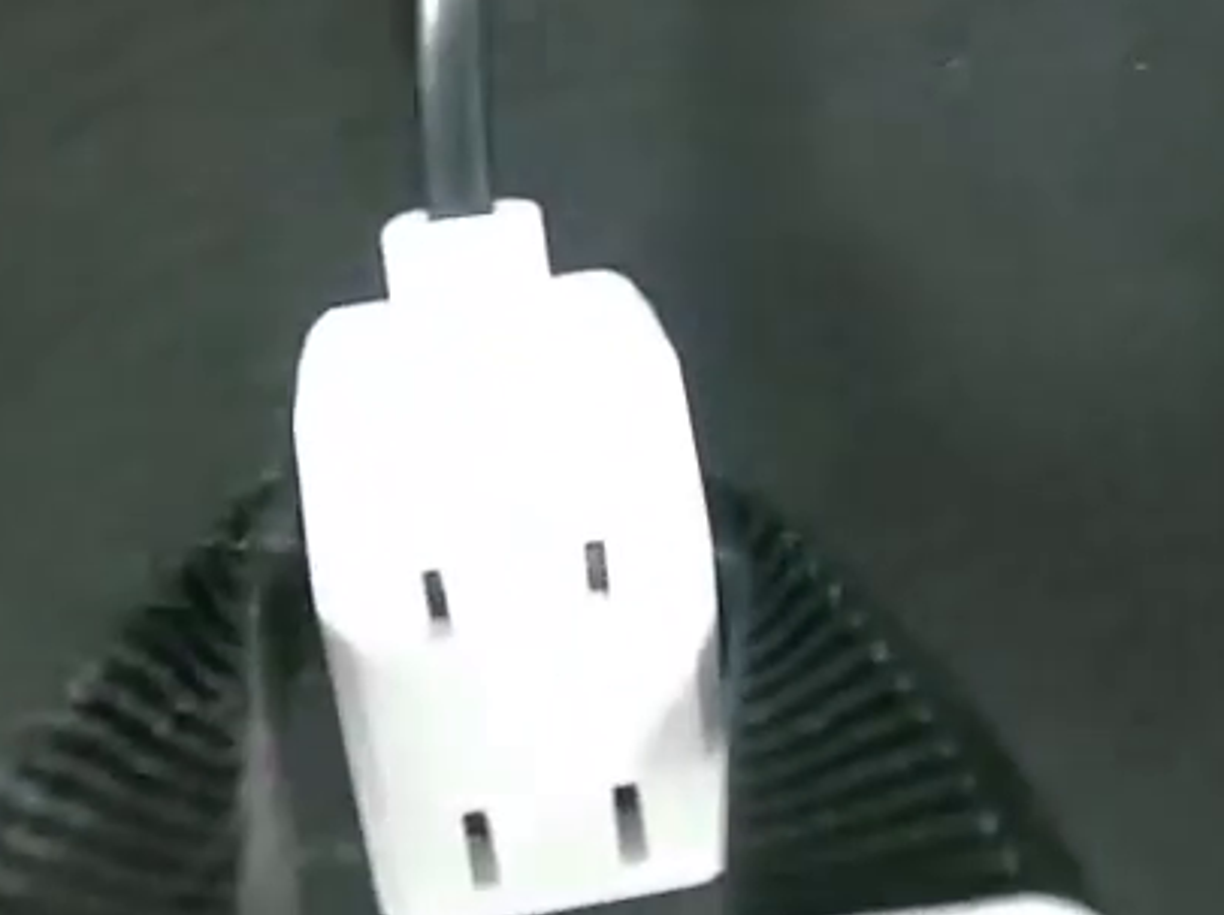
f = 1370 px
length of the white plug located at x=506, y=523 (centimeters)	6.1
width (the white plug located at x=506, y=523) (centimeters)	3.3
